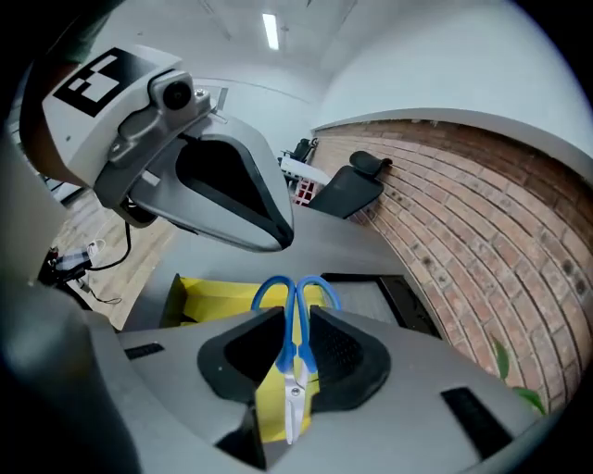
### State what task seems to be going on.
A gripper seems to be picking up or putting down a pair of scissors at a yellow container.

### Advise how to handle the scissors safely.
Hold them by the handles and keep the blades closed and pointed away from people.

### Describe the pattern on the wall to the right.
Reddish-brown brick pattern

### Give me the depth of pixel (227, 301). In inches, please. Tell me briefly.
Looks like 7.4 inches.

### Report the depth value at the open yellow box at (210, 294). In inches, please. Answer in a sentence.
The camera is 7.1 inches from the open yellow box at (210, 294).

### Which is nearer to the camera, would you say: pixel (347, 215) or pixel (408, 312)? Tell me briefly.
Going with pixel (408, 312).

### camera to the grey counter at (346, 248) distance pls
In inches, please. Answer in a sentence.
That's 16.7 inches.

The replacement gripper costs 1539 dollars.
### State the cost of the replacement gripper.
The replacement gripper costs 1539 dollars.

